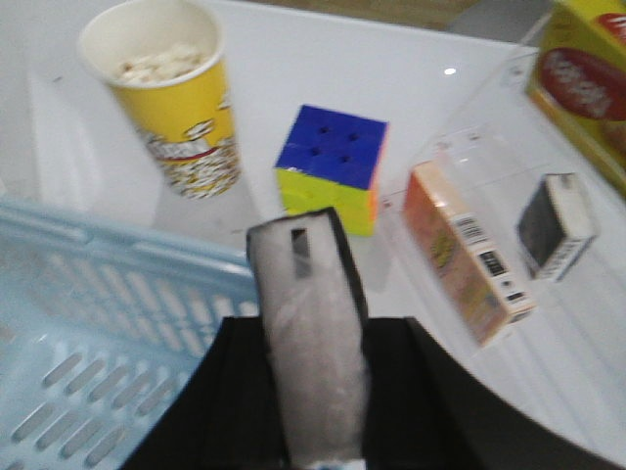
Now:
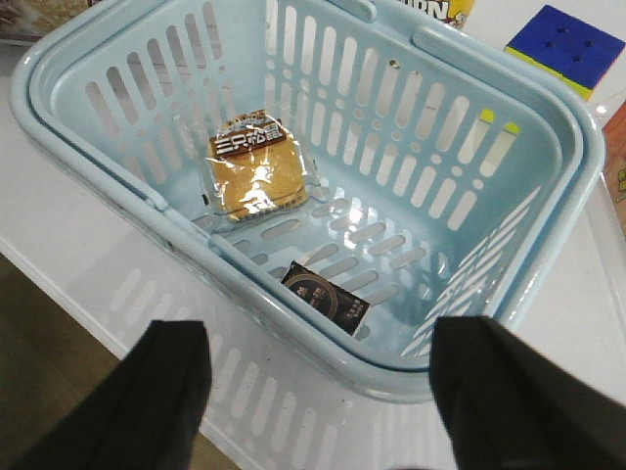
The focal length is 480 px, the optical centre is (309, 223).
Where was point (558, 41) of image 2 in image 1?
[323, 144]
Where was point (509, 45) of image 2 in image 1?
[276, 167]
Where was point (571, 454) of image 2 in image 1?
on the gripper
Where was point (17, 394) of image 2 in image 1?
out of view
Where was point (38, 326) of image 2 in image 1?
out of view
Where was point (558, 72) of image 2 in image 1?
[333, 181]
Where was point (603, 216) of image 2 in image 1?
[428, 295]
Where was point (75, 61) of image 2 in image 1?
out of view
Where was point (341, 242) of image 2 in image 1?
hidden
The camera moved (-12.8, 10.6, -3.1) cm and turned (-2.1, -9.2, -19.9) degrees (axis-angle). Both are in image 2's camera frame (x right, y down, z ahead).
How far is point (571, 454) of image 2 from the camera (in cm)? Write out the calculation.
In image 1: it moves with the camera, so can't triangulate
Depth ≈ 7.0 cm
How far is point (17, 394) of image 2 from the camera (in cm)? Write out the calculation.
In image 1: out of view, so can't triangulate
Depth ≈ 111.4 cm
